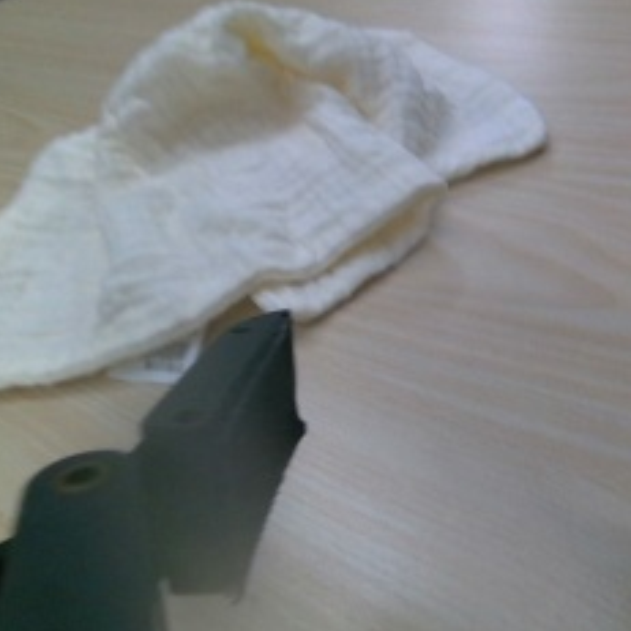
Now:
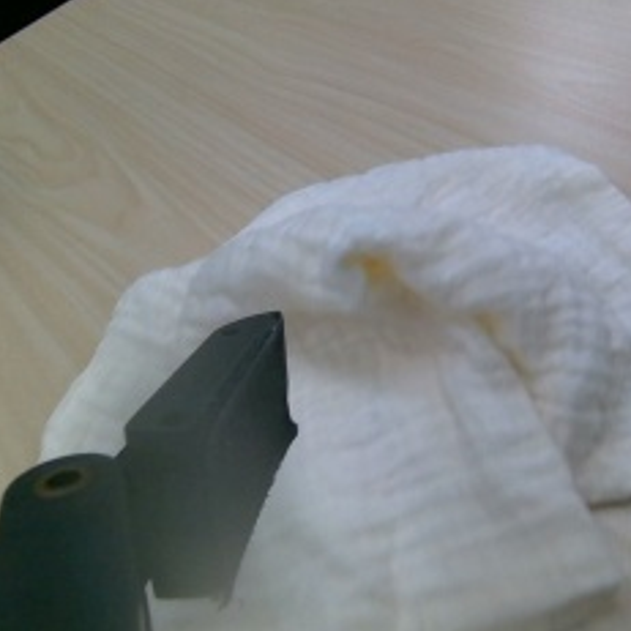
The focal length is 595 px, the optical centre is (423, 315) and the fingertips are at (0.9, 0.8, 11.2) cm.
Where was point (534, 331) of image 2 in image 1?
[369, 76]
